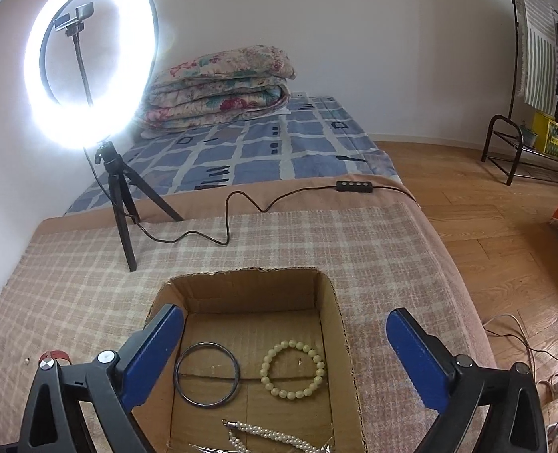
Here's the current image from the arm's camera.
Which is nearer to us in this shot, point <207, 161> or point <227, 239>?
Answer: point <227, 239>
Is point <221, 429> more in the foreground than point <200, 253>?
Answer: yes
Checking: how far is point <268, 336> from point <200, 253>, in inches? Round it.
Answer: 7in
is point <112, 252> nearer to camera compared to point <268, 336>
Answer: no
